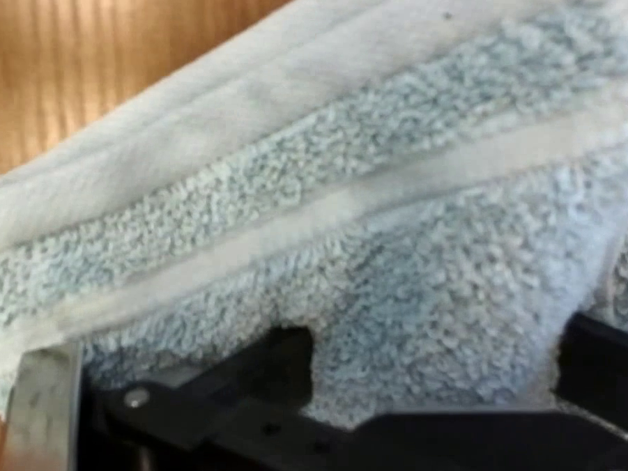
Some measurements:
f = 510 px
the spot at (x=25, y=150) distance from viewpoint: 0.12 m.
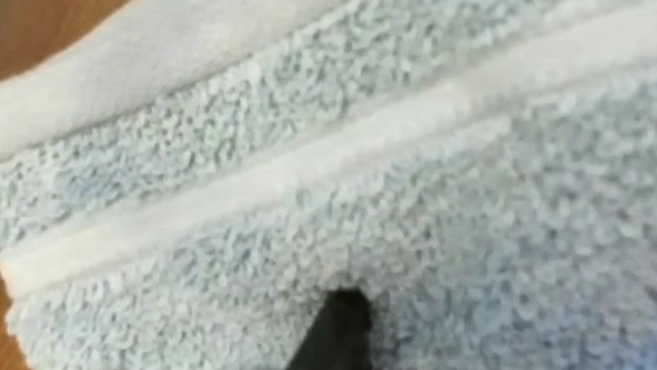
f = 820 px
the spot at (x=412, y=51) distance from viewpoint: 0.13 m.
